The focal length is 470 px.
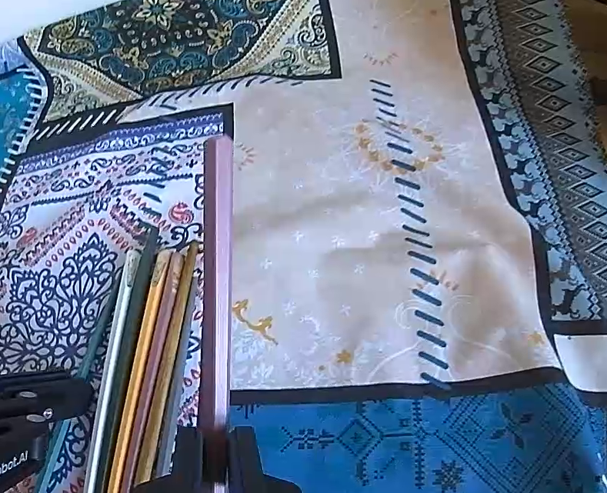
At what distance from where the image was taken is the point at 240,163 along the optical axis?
279mm

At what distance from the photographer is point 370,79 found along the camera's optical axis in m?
0.313

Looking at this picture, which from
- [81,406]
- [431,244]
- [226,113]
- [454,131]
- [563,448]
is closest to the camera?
[563,448]

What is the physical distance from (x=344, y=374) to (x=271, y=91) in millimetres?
195

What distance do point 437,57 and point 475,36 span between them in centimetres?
3.3

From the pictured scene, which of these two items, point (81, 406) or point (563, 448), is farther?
point (81, 406)

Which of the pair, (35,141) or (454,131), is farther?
(35,141)

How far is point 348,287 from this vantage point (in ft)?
0.742

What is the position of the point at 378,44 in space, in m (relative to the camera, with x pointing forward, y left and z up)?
(0.323, -0.059, 0.147)

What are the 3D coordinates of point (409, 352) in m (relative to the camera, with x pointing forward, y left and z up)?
(0.206, -0.049, -0.046)

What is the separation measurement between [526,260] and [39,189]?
30.4cm

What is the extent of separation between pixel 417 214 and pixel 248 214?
0.090m

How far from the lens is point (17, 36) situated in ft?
1.084

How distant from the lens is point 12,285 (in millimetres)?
248

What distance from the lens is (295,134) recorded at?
0.937ft

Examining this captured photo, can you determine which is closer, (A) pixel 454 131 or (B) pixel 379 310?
(B) pixel 379 310

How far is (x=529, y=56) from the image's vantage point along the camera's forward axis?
27.1 centimetres

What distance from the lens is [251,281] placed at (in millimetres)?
230

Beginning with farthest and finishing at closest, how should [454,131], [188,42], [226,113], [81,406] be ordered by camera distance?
[188,42]
[226,113]
[454,131]
[81,406]

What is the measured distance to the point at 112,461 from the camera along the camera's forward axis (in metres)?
0.183

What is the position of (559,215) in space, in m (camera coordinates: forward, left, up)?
(0.242, -0.146, 0.023)

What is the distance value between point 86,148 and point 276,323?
19.4 cm

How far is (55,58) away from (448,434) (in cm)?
38.7
